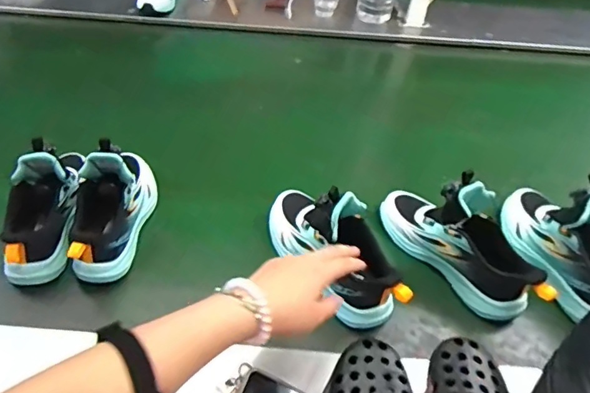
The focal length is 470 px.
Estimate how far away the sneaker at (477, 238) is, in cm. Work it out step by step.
Opposite edges: (410, 192), (492, 322)
Physical size parallel to the image plane ≈ 19.7 cm
Size in pixels = √((492 - 410)² + (322 - 192)²) = 154 px
Depth = focal length × physical size / size in pixels = 470 × 19.7 / 154 = 60.1 cm
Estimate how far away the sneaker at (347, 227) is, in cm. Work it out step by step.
Opposite edges: (280, 192), (392, 313)
Physical size parallel to the image plane ≈ 20.4 cm
Size in pixels = √((392 - 280)² + (313 - 192)²) = 165 px
Depth = focal length × physical size / size in pixels = 470 × 20.4 / 165 = 58.1 cm
